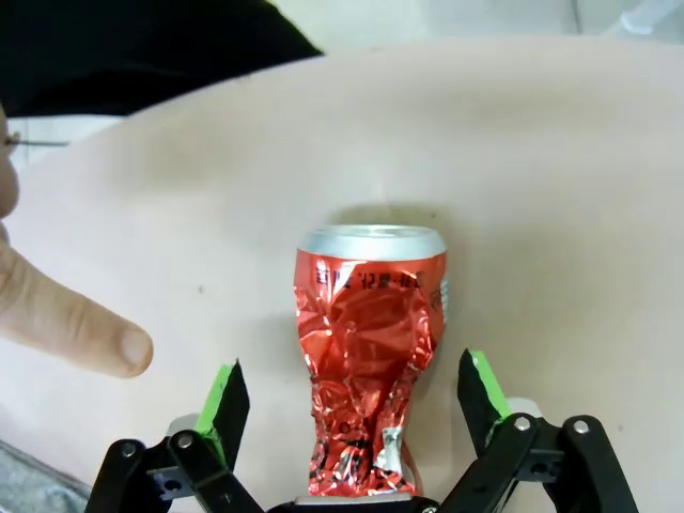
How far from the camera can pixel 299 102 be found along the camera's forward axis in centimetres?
15.4

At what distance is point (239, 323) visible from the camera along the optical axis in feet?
0.601

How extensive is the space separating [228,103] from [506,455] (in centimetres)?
17.0

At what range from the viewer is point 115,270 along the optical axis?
198 mm

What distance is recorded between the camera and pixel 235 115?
162mm

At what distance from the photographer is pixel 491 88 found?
0.135 m

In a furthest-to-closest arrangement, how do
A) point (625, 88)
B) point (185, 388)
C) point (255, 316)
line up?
point (185, 388), point (255, 316), point (625, 88)

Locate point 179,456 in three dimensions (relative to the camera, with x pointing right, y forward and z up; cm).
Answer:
(-4.2, 8.7, -4.9)

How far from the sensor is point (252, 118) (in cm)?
16.0

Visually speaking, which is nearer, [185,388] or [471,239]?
[471,239]

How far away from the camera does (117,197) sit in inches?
7.36

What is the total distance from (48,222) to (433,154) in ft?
0.783

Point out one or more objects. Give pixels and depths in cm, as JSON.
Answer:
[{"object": "table", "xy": [556, 149], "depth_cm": 13.4}]

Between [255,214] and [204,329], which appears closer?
[255,214]

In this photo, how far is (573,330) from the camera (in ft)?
0.481

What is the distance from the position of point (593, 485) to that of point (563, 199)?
4.34 inches

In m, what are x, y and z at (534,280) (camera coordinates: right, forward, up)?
(0.080, 0.147, -0.006)

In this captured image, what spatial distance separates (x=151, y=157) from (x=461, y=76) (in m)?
0.150
